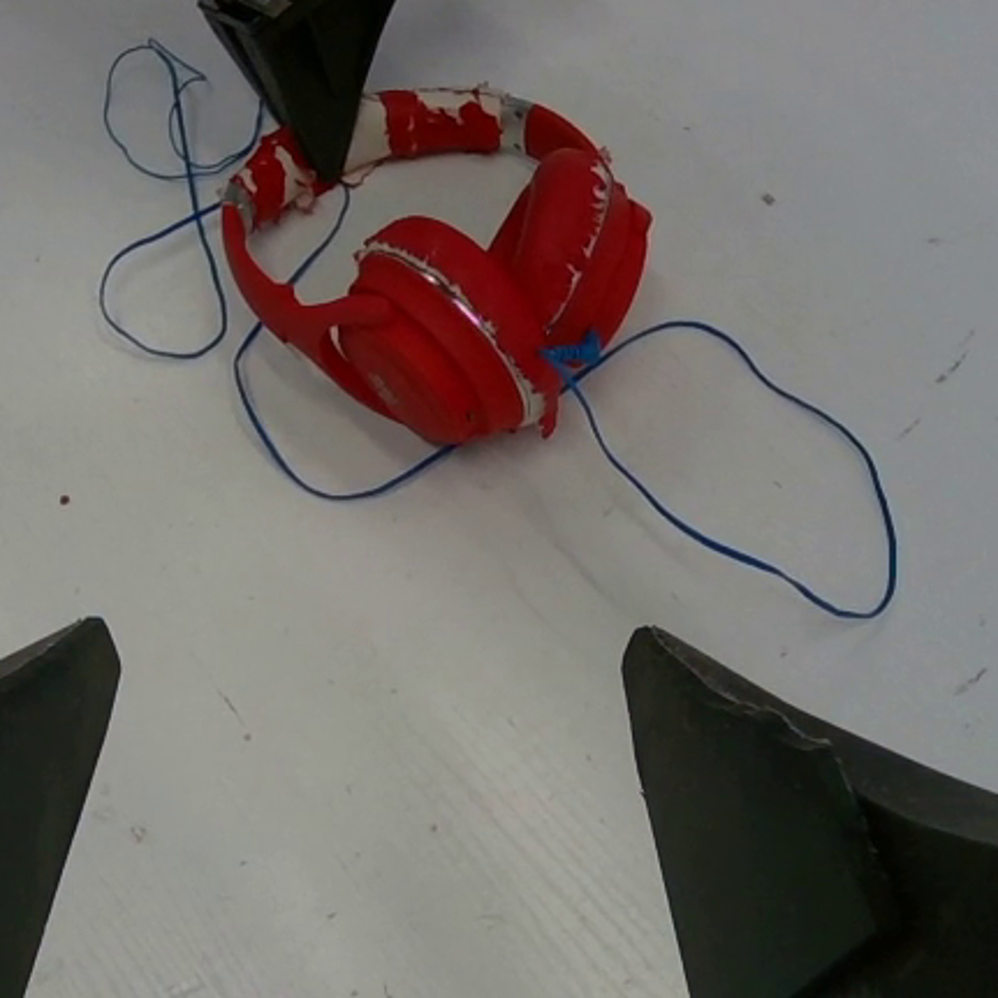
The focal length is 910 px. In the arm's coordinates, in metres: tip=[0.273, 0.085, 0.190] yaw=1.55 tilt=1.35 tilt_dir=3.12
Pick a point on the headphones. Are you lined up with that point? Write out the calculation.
Headphones: pixel (443, 327)
Going straight down, the gripper lands at: (397, 828)
Offset right in the image ≈ 0.016 m
Offset up in the image ≈ 0.151 m
Image right, in the arm's axes = (cos(yaw), sin(yaw)) = (cos(1.55), sin(1.55)) = (0.021, 1.000)
Image up, in the arm's axes = (-sin(yaw), cos(yaw)) = (-1.000, 0.021)
Move = offset right × image right + offset up × image up = 0.016 × (0.021, 1.000) + 0.151 × (-1.000, 0.021) = (-0.151, 0.019) m
Target = tip + move = (0.273, 0.085) + (-0.151, 0.019) = (0.122, 0.104) m
Distance to move = √((-0.151)² + 0.019²) = 0.152 m
Lined up (within 0.02 m)? 0.152 ≥ 0.02, so no
